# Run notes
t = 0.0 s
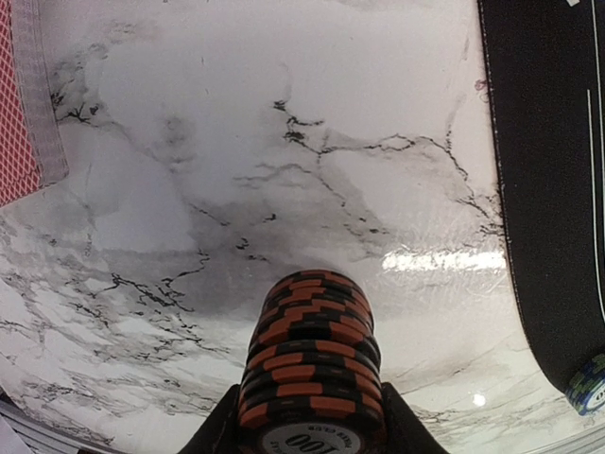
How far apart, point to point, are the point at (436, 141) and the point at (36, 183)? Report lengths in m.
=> 0.133 m
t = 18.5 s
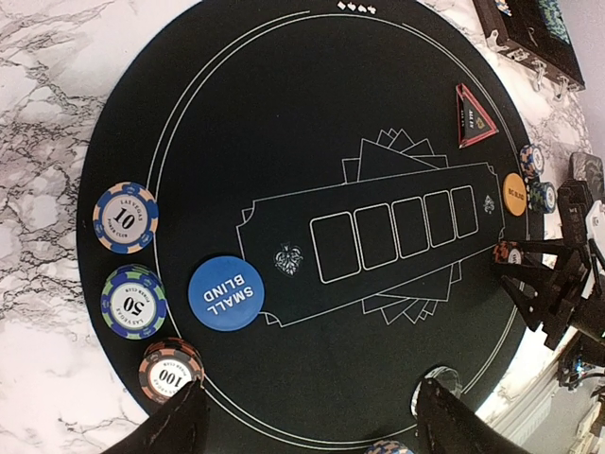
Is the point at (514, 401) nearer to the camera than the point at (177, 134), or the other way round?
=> The point at (177, 134)
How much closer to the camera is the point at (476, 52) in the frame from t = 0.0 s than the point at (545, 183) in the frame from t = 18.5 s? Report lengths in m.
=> 0.240 m
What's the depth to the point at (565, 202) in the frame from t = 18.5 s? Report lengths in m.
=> 0.190 m
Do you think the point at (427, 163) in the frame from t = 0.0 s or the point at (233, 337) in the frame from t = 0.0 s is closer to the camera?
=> The point at (427, 163) in the frame from t = 0.0 s
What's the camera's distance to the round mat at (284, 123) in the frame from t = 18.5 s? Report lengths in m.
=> 0.212 m
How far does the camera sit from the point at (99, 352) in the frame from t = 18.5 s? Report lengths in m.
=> 0.167 m
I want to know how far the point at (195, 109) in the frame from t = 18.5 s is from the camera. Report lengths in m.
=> 0.189 m
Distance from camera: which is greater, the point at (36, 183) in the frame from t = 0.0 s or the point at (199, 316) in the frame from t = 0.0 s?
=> The point at (199, 316) in the frame from t = 0.0 s
